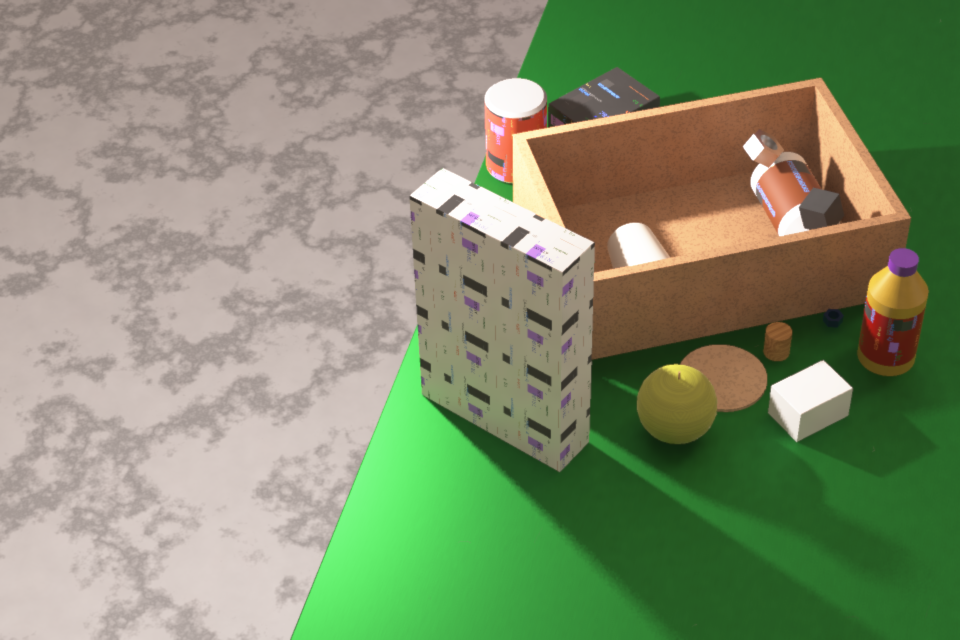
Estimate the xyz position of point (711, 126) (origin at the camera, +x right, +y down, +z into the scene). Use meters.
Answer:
(0.274, -0.229, 2.250)

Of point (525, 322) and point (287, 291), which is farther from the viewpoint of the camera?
point (287, 291)

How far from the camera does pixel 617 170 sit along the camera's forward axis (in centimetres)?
226.0

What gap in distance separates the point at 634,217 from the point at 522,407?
396 mm

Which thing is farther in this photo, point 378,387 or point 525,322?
point 378,387

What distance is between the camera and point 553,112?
7.618ft

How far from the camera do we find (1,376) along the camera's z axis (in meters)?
3.378

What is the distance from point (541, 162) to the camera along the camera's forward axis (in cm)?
222.0

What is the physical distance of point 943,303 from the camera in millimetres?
2155

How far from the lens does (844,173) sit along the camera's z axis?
221.2 centimetres

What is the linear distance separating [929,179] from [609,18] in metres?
0.504

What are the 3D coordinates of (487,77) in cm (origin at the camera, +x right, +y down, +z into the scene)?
(1.6, -50.5, 396.2)

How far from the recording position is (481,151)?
3792 mm

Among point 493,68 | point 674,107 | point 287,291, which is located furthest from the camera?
point 493,68

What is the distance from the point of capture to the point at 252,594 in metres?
3.025

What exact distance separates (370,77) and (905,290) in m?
2.136

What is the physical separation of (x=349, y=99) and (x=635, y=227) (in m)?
1.855
